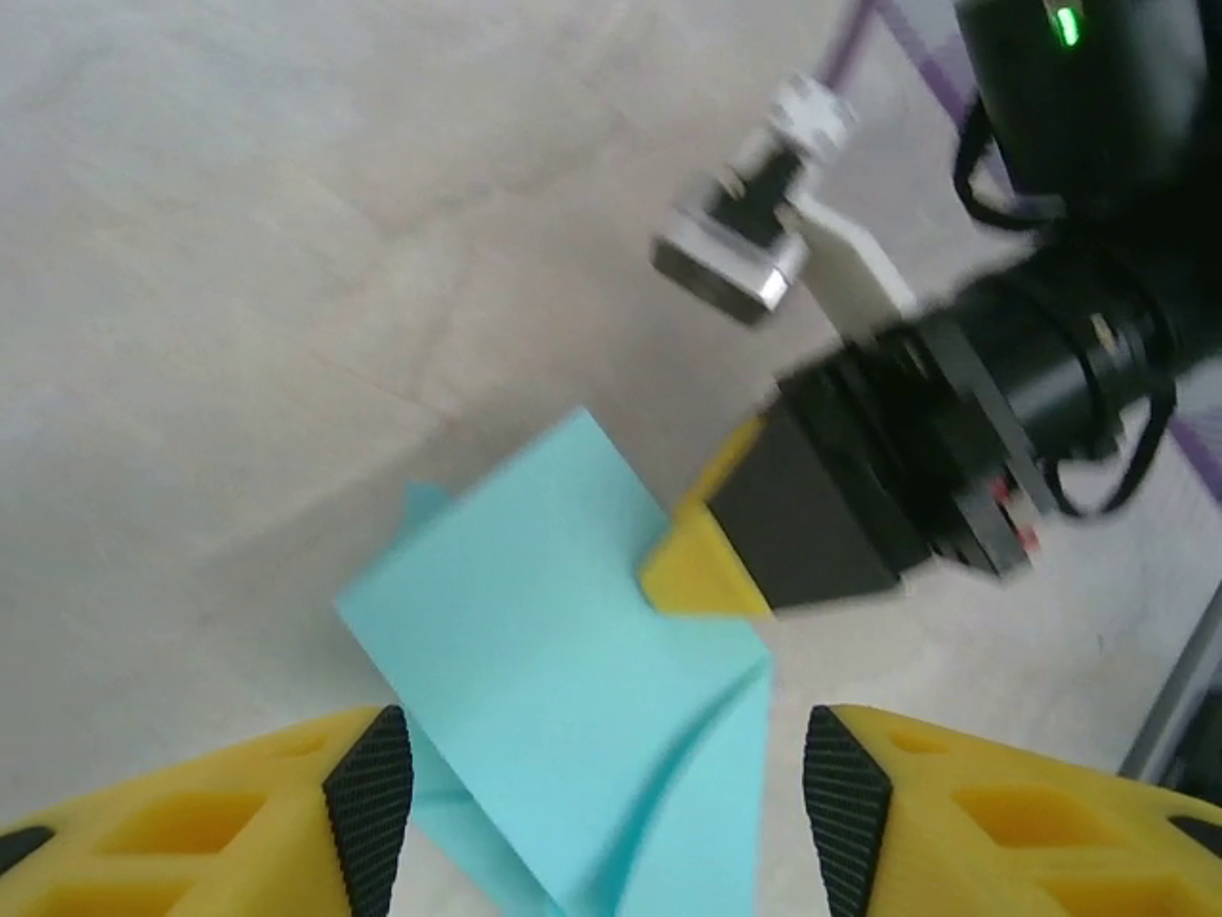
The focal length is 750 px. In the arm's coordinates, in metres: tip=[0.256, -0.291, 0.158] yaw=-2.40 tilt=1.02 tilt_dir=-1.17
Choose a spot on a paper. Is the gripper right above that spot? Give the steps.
Paper: at (554, 669)
Spot straight below the gripper: (355, 804)
Error right in the picture ≈ 0.041 m
Error up in the picture ≈ 0.033 m
Picture right, in the arm's axes = (cos(yaw), sin(yaw)) = (cos(-2.40), sin(-2.40)) = (-0.737, -0.675)
Picture up, in the arm's axes = (-sin(yaw), cos(yaw)) = (0.675, -0.737)
Move = error right · picture right + error up · picture up = 0.041 · (-0.737, -0.675) + 0.033 · (0.675, -0.737) = (-0.008, -0.052) m
New position = tip + move = (0.256, -0.291) + (-0.008, -0.052) = (0.248, -0.343) m
Distance to move = √((-0.008)² + (-0.052)²) = 0.053 m
Lined up (within 0.02 m)? 0.053 ≥ 0.02, so no
